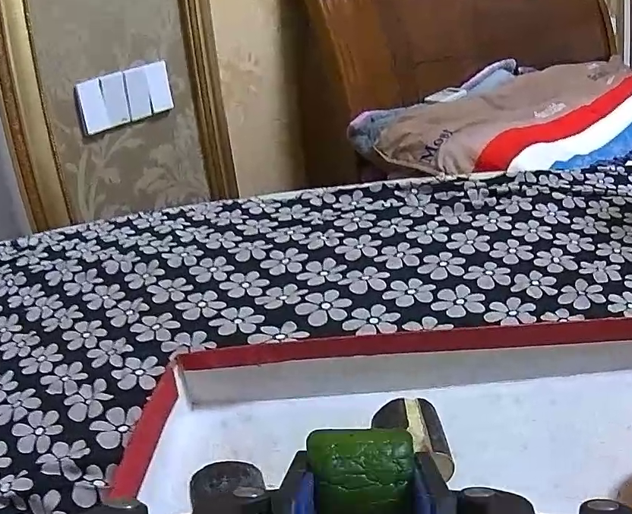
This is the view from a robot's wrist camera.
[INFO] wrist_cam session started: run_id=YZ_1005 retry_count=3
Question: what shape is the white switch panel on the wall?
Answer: The switch panel is rectangular.

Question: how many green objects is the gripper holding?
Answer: Just one

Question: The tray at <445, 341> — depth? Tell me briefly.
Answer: Depth: 293 mm.

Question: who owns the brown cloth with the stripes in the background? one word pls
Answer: Unknown

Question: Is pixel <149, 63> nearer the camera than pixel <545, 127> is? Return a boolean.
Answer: True

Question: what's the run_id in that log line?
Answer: The run_id is YZ_1005.

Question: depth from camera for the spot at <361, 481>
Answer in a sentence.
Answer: The camera is 129 mm from the spot at <361, 481>.

